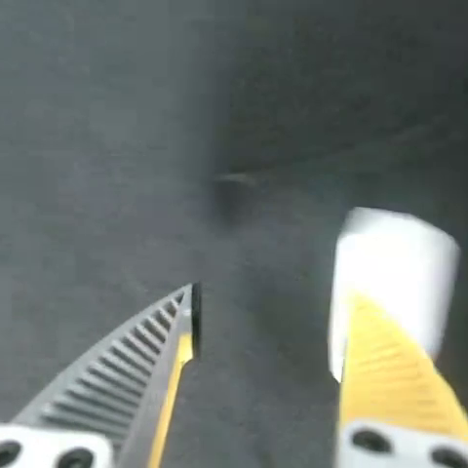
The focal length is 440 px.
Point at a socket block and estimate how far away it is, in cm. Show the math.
Pixel: (401, 262)
Edges: (333, 291), (450, 307)
Span in the image = sqrt((450 - 333)^2 + (307 - 291)^2) = 118 px
Actual span: about 3.6 cm
Depth = focal length * actual span / span in the image = 440 * 3.6 / 118 = 13.4 cm
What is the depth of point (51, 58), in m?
0.11
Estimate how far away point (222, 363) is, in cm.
14.6
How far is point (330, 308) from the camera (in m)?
0.14
